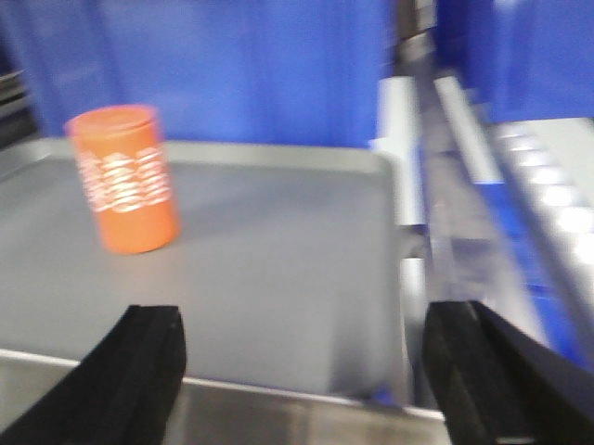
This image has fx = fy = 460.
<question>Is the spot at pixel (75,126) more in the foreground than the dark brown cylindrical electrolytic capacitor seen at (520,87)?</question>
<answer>I can't see the dark brown cylindrical electrolytic capacitor here.</answer>
<question>How far off is the white roller track seen at (548,205) from whoever took this picture? (Unit: cm)</question>
<answer>Measured from the camera, the white roller track seen at (548,205) is 34.2 cm away.</answer>
